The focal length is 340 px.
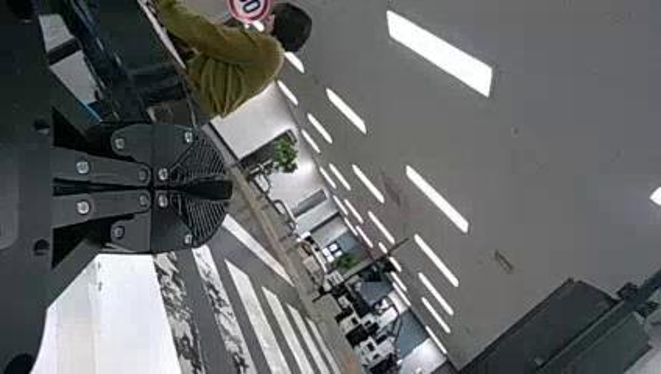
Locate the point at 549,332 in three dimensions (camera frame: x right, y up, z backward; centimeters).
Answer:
(86.6, -59.8, -135.9)

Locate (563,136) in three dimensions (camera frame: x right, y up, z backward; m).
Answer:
(1.507, 0.325, -2.223)

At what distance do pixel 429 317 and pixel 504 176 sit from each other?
19.275 ft

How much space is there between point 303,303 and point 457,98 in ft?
16.384

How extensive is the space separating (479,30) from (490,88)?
432 millimetres

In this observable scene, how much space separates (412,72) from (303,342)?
12.388 feet

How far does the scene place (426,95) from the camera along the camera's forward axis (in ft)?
11.351

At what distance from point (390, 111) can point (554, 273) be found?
8.473 ft

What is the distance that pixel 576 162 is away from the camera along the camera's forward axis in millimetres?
2255

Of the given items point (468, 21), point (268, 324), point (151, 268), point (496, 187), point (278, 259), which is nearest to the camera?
point (151, 268)

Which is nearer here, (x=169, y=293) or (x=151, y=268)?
(x=151, y=268)

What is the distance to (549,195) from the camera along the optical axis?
8.784 ft

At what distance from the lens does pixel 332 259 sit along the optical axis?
290.52 inches

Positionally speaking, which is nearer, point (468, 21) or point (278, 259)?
point (468, 21)

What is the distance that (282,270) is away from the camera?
687.4cm

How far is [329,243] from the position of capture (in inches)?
291.95

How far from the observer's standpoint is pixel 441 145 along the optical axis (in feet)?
12.332

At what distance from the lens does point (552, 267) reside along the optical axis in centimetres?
322.5

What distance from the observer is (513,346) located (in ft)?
4.524

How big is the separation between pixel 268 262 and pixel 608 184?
16.455 ft

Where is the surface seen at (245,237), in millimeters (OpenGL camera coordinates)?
(-1455, -843, -5458)

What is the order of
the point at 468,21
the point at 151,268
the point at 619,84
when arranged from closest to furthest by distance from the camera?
the point at 151,268 < the point at 619,84 < the point at 468,21

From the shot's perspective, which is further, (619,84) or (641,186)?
(641,186)
